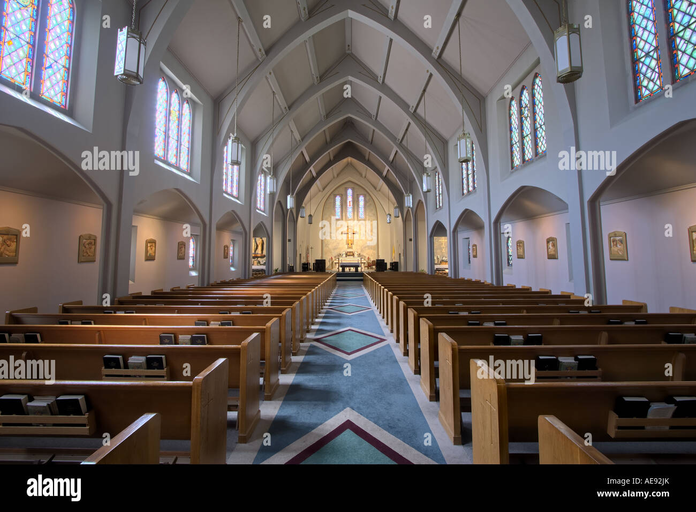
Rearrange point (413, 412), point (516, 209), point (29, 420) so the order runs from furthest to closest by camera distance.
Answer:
1. point (516, 209)
2. point (413, 412)
3. point (29, 420)

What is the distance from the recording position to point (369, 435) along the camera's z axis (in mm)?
2311

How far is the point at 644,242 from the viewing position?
5789mm

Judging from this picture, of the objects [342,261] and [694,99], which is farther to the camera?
[342,261]

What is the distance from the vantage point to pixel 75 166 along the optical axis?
464cm

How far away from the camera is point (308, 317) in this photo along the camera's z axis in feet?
19.4

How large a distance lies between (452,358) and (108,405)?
2110 mm

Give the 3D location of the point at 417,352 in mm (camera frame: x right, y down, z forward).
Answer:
(827, 1138, 3604)

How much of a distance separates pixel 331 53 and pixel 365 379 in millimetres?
11468

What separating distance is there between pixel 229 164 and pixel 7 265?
677cm

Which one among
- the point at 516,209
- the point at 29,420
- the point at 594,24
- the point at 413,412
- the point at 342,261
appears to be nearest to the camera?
the point at 29,420

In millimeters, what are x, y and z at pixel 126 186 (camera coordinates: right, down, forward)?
(-4001, -1263, 5500)

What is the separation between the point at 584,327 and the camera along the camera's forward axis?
2.84 metres

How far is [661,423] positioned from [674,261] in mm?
5732

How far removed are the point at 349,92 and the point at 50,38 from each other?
1112 centimetres

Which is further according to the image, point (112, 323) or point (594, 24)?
point (594, 24)

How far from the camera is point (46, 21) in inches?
177

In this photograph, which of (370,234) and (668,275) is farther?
(370,234)

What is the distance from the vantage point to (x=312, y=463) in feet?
6.43

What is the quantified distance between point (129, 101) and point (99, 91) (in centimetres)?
59

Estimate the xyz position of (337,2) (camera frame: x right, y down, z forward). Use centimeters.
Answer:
(-30, -698, 838)

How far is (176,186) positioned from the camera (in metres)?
7.22

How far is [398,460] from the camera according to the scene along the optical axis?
2002 mm
